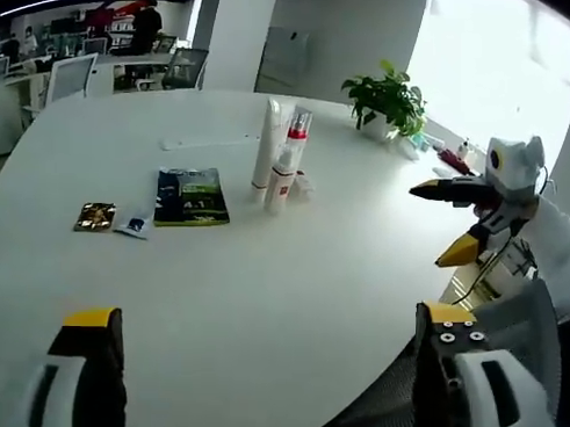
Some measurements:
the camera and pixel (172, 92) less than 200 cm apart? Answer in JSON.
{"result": true}
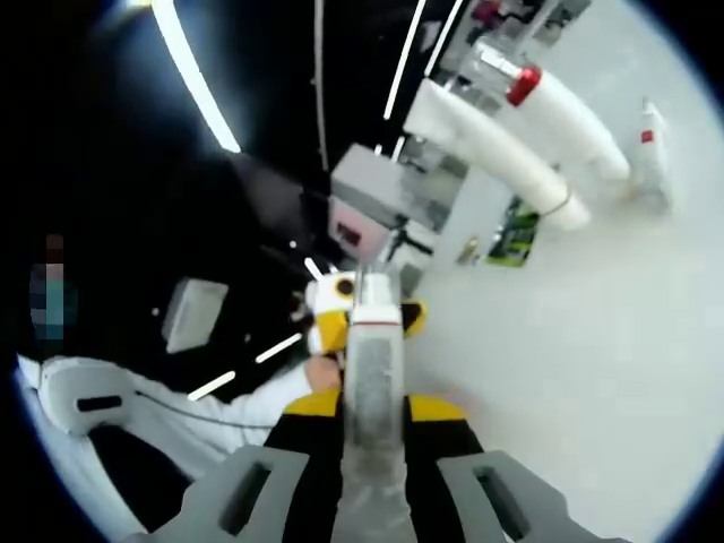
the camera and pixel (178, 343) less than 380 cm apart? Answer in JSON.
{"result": true}
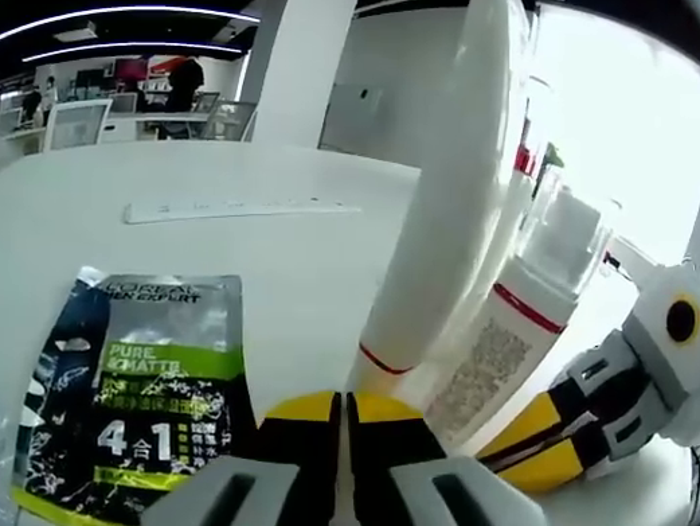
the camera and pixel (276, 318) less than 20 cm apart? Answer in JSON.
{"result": true}
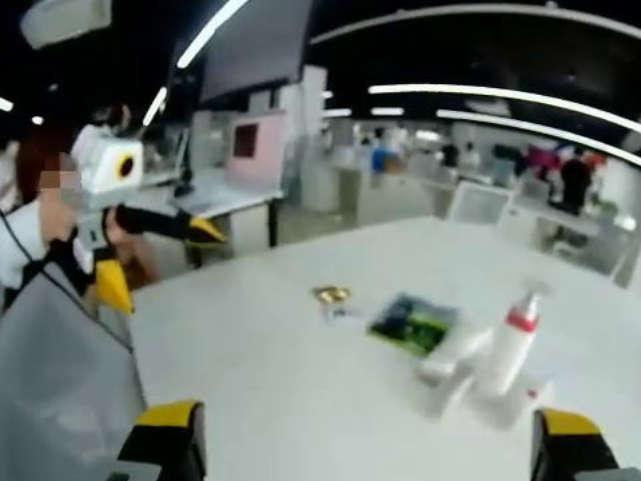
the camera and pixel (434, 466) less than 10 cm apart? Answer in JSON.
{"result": false}
